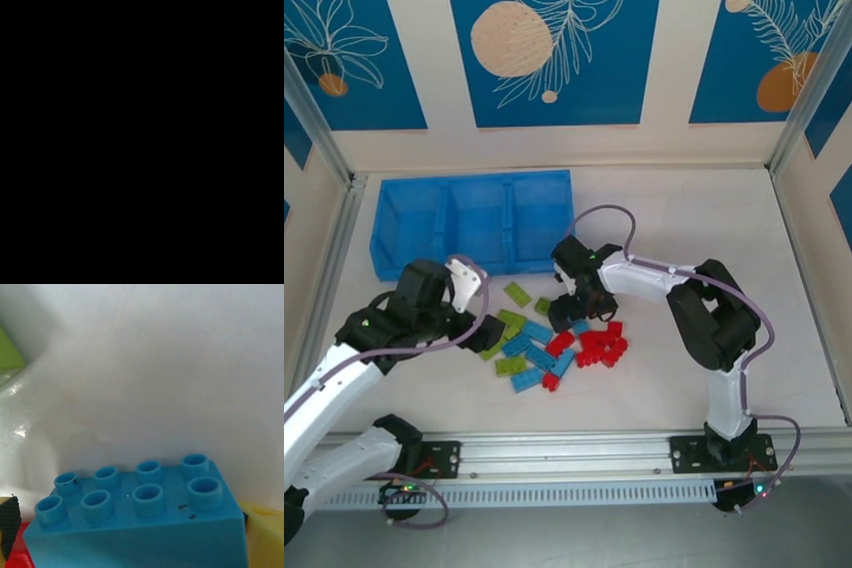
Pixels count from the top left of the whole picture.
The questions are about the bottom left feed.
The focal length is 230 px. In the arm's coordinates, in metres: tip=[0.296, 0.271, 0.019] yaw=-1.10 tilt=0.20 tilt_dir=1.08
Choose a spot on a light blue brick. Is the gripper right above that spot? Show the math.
Light blue brick: pixel (135, 521)
Going straight down, the gripper lands at: (120, 509)
Error right in the image ≈ 0.007 m
Error up in the image ≈ 0.016 m (measured in the arm's xy plane; from this camera angle, the point appears below the landing spot)
Image right, in the arm's axes = (cos(yaw), sin(yaw)) = (cos(-1.10), sin(-1.10)) = (0.454, -0.891)
Image up, in the arm's axes = (-sin(yaw), cos(yaw)) = (0.891, 0.454)
Move = error right · image right + error up · image up = 0.007 · (0.454, -0.891) + 0.016 · (0.891, 0.454) = (0.017, 0.001) m
New position = tip + move = (0.296, 0.271) + (0.017, 0.001) = (0.313, 0.272) m
Length of the move = √(0.017² + 0.001²) = 0.017 m
Lined up (within 0.02 m)? 0.017 < 0.02, so yes
